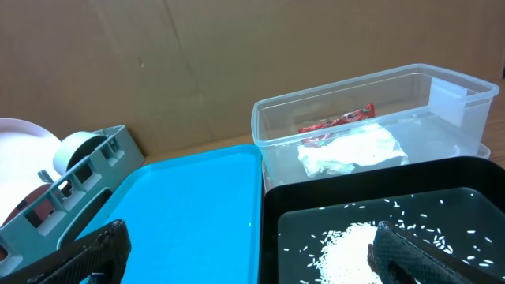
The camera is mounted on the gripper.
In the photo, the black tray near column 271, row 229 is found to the right of the gripper.
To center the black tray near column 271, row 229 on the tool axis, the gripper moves 0.027m to the right and 0.171m down.
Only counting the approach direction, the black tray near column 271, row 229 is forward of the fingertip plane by 0.183m.
